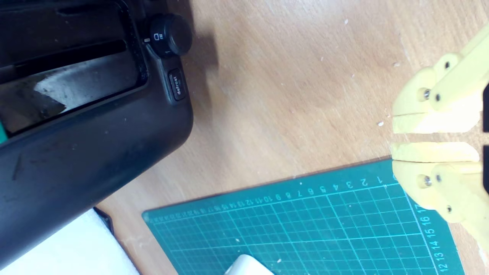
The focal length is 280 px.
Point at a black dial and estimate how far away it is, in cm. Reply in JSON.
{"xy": [170, 31], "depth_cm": 24.3}
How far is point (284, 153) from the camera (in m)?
0.317
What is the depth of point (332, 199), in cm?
31.0
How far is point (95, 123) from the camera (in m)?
0.208
